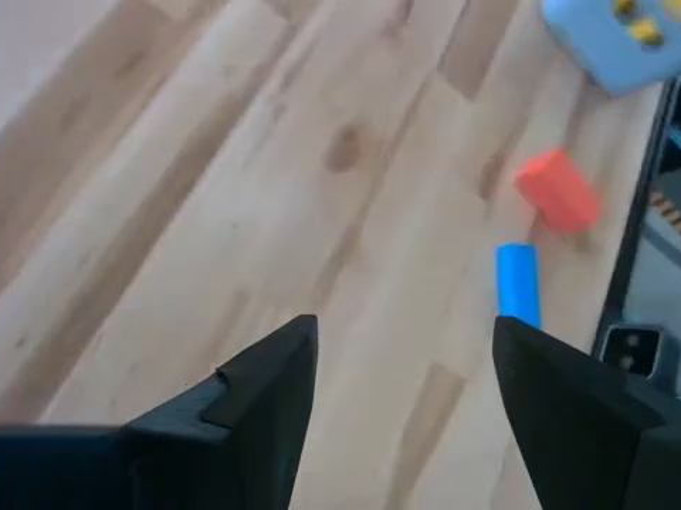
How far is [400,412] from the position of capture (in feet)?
0.948

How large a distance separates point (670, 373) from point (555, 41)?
0.291 m

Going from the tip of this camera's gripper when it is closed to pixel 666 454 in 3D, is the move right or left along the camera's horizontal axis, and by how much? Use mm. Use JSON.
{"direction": "right", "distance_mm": 23}

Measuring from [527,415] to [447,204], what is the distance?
250mm

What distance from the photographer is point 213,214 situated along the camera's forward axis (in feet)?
0.875

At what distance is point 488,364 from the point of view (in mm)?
317

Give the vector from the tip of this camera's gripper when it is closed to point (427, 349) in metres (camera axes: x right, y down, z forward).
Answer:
(0.041, 0.043, 0.194)

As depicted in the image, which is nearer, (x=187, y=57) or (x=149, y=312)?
(x=149, y=312)

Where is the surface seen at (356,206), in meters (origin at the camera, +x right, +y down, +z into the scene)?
(0.011, -0.032, 0.300)

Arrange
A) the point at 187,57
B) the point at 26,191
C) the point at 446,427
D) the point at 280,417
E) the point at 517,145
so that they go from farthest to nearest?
the point at 517,145 > the point at 446,427 > the point at 187,57 > the point at 26,191 > the point at 280,417

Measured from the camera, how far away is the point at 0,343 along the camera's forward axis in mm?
224

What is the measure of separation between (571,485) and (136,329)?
0.223 meters

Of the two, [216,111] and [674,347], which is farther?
[674,347]

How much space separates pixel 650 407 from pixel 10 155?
279 mm

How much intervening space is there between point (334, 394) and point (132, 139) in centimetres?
18.4

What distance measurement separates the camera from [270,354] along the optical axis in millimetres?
82

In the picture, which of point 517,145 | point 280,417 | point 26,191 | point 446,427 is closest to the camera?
point 280,417

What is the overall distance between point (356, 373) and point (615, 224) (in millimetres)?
273

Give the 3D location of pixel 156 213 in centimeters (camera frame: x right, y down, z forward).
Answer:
(-9.9, -2.3, 25.6)

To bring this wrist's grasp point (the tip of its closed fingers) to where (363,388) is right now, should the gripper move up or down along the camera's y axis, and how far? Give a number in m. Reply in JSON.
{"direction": "down", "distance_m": 0.063}

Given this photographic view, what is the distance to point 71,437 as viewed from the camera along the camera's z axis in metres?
0.036

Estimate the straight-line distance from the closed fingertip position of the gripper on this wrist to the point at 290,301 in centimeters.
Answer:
17.3

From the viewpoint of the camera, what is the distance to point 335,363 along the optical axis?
0.279 meters

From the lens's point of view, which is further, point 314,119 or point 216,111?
point 314,119

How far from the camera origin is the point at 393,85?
325mm

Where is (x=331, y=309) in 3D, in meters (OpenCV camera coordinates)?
(-0.005, 0.034, 0.283)

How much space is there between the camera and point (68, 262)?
0.238m
